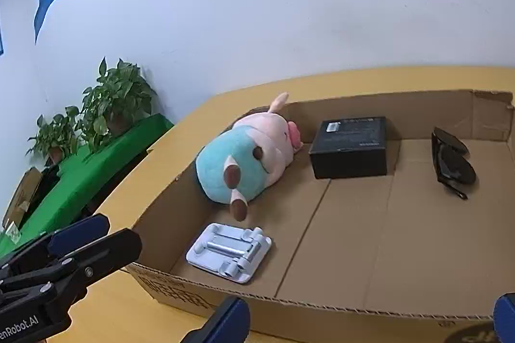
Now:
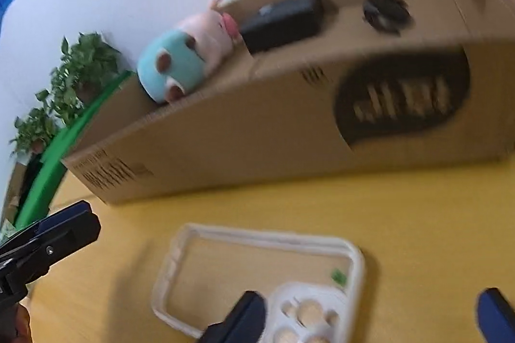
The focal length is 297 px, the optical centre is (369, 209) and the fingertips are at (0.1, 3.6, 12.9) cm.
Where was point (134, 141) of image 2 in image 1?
[221, 295]
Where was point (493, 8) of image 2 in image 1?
out of view
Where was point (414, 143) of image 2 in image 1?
out of view
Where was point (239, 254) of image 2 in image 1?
out of view
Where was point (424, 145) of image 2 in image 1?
out of view
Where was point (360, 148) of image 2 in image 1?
out of view
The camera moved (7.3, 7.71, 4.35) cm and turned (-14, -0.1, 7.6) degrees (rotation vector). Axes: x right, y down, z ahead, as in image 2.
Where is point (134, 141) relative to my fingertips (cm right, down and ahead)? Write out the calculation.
Same point in image 1: (221, 295)
Lens distortion: too large to triangulate
Estimated depth ≈ 15.6 cm
Right of the camera ≈ -16.6 cm
Down from the camera ≈ -4.8 cm
From the fingertips = (right, down, depth) - fingertips = (-16.6, -4.8, 15.6) - (0.1, 3.6, 12.9) = (-16.7, -8.4, 2.7) cm
Is that point where the fingertips would close? no
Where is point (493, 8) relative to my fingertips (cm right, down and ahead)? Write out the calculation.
Same point in image 1: out of view, so can't triangulate
Estimated depth ≈ 16.2 cm
Right of the camera ≈ 8.8 cm
Down from the camera ≈ -14.3 cm
From the fingertips = (right, down, depth) - fingertips = (8.8, -14.3, 16.2) - (0.1, 3.6, 12.9) = (8.7, -17.9, 3.3) cm
Is that point where the fingertips would close? no
